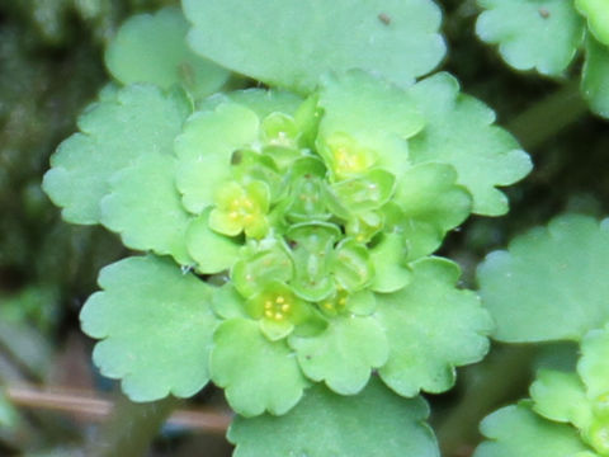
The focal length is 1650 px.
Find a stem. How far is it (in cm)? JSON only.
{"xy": [104, 408], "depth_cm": 15.4}
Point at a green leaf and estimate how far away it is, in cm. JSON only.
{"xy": [112, 146], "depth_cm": 12.5}
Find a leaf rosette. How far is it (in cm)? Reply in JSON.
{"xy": [286, 235], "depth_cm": 11.8}
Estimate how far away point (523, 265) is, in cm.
12.8
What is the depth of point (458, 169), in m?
0.124
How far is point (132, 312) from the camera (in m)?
0.119
